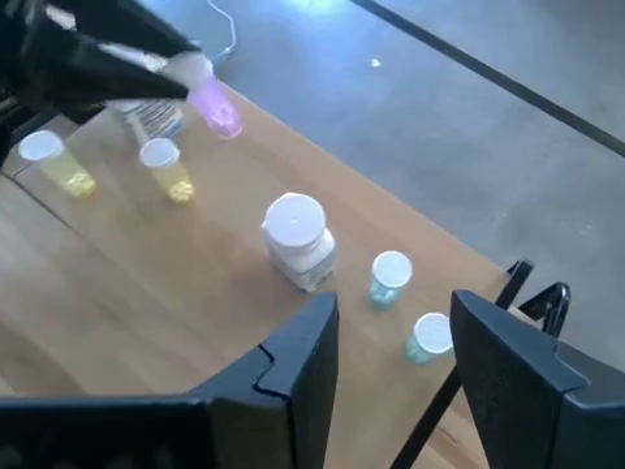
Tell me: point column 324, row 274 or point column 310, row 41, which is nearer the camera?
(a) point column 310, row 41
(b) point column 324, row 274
(b) point column 324, row 274
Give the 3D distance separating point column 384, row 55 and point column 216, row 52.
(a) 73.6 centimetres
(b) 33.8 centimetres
(a) 73.6 centimetres
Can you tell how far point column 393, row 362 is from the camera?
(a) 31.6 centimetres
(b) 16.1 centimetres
(a) 31.6 centimetres
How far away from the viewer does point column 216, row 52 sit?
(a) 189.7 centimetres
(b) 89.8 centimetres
(a) 189.7 centimetres
